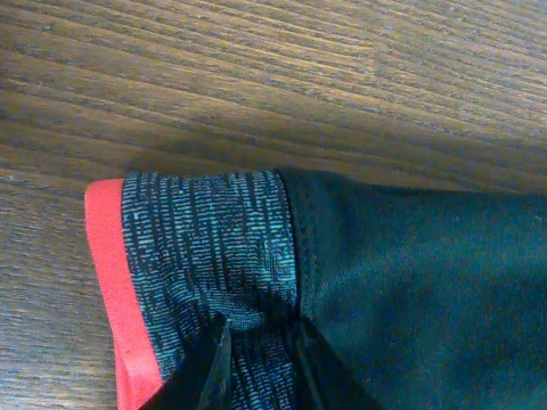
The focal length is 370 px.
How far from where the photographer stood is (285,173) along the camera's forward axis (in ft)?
0.301

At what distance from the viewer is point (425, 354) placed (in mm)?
117

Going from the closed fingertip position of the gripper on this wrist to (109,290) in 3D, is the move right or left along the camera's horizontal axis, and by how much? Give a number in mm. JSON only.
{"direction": "left", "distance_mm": 33}

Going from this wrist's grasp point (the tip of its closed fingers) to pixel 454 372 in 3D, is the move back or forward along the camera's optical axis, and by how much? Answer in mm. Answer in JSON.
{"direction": "forward", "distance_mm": 25}

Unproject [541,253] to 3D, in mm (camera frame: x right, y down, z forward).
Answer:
(88, 16, 123)

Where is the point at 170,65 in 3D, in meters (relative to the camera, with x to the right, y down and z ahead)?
(-0.030, -0.040, 0.105)

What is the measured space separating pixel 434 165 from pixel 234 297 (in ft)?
0.266

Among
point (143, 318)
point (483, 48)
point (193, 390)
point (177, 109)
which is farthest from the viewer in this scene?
point (483, 48)

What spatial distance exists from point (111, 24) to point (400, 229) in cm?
10.0

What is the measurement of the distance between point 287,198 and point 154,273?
35mm

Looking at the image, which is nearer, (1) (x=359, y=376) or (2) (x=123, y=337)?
(2) (x=123, y=337)

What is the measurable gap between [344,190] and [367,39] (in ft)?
0.174

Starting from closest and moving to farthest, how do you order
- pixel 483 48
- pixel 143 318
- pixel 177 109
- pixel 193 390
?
pixel 193 390 → pixel 143 318 → pixel 177 109 → pixel 483 48

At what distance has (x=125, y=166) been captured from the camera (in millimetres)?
101

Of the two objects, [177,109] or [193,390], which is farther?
[177,109]

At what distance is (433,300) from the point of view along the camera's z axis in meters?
0.116

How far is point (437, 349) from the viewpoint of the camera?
0.387 ft

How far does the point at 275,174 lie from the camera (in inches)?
3.54

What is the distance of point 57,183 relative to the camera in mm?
97

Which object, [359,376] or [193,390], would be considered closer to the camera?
[193,390]

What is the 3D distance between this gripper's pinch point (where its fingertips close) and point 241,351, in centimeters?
0.7

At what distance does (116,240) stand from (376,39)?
10.0 centimetres

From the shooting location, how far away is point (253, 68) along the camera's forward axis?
110 mm

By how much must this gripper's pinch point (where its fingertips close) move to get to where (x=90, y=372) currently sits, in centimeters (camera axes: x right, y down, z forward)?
(-4.6, 1.2, 0.3)

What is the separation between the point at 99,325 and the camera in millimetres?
99

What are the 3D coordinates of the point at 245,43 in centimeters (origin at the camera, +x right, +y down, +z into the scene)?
(-0.8, -4.8, 11.0)
